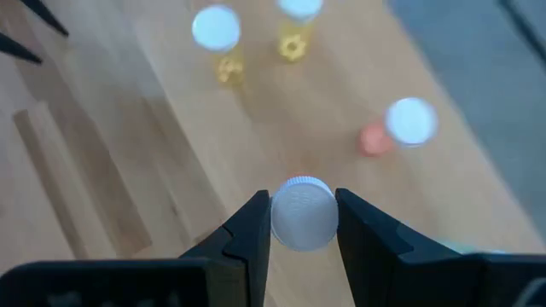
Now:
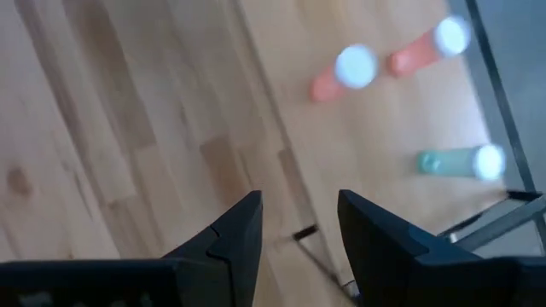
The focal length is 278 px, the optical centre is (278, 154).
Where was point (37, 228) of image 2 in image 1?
out of view
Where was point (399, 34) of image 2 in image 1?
[367, 105]
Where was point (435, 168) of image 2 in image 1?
hidden
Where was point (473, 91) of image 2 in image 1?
[481, 150]
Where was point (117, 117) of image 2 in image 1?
[112, 223]
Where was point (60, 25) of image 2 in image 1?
[56, 146]
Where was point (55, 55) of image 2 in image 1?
[54, 175]
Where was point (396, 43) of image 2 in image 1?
[365, 115]
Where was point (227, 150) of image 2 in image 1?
hidden
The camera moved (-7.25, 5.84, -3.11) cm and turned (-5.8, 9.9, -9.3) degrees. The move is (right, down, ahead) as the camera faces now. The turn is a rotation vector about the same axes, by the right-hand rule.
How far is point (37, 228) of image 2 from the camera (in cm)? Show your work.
In image 1: out of view, so can't triangulate
Estimated depth ≈ 30.8 cm
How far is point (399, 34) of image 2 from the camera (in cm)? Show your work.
In image 1: (367, 105)
Lens distortion: small
Without the rotation = (367, 105) rotated by (5.8, -9.9, 9.3) degrees = (326, 89)
Parallax in x = 326 − 399 = -73 px
Pixels from centre = 326 − 278 = 48 px
Depth = (focal length × move right − pixels from centre × move ahead) ÷ parallax = (278 × (-7.25) − 48 × (-3.11)) ÷ (-73) = (-2015.5 − (-149.28)) ÷ (-73) = -1866.22 ÷ (-73) = 25.6 cm
